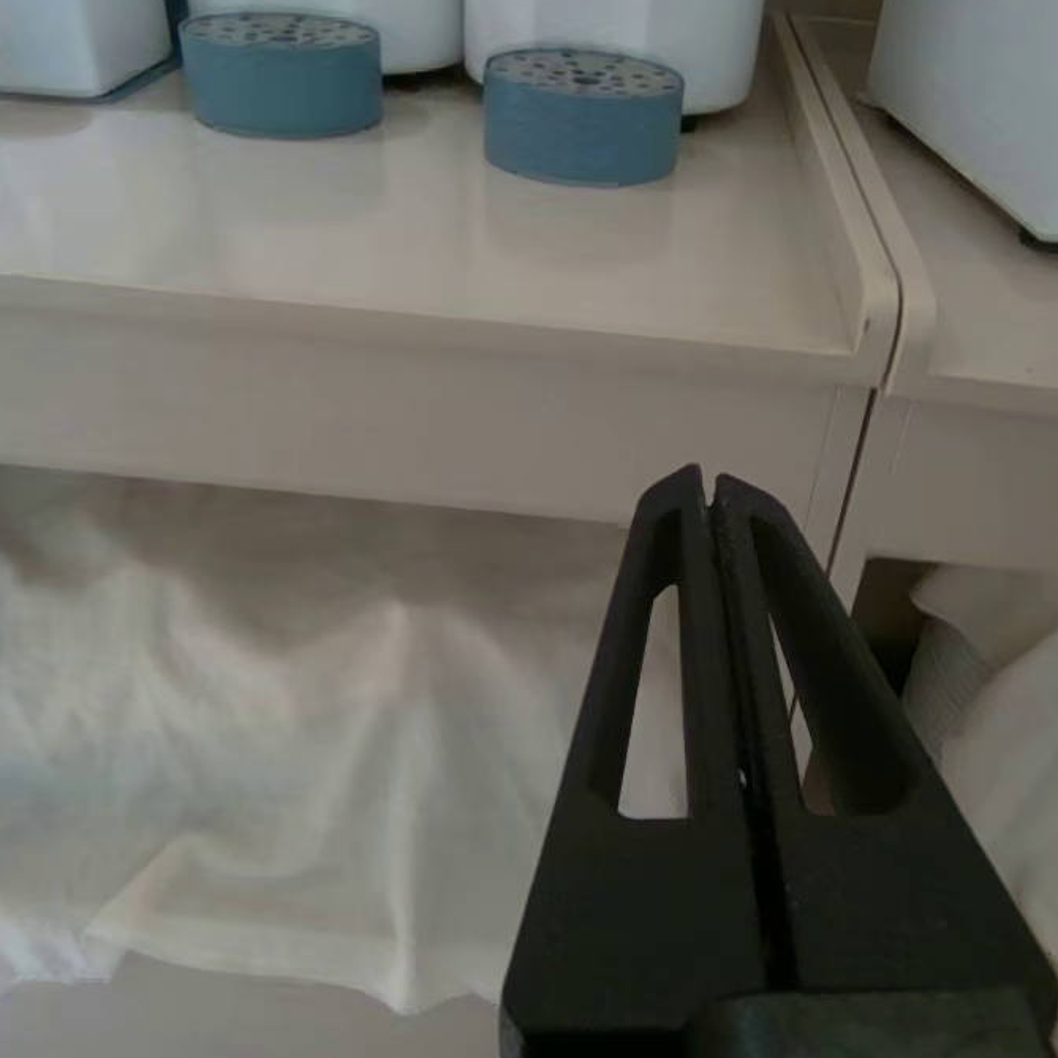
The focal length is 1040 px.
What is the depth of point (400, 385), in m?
0.465
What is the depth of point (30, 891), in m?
0.756
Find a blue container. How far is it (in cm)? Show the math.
Position in the image: (277, 65)
Endpoints: (187, 75), (380, 75)
Size in the image = 380 - 187 = 193 px
Real size ≈ 11.4 cm
Depth = focal length · real size / size in the image = 1040 · 11.4 / 193 = 61.4 cm
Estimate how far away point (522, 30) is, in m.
0.666
